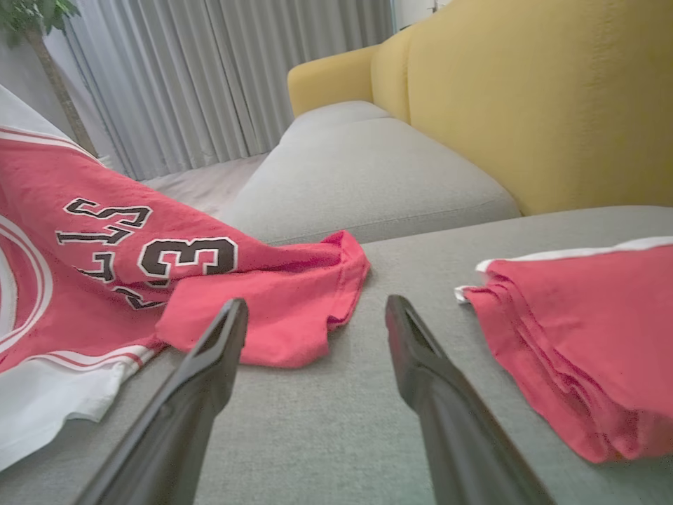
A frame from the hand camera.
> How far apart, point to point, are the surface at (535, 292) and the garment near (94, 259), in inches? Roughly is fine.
13
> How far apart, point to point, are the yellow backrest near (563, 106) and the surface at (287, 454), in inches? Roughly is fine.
21
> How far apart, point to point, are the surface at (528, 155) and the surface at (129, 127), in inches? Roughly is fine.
153
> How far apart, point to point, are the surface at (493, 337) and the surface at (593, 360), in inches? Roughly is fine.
2
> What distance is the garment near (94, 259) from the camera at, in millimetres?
288
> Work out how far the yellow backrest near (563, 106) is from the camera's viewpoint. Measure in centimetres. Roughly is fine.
49
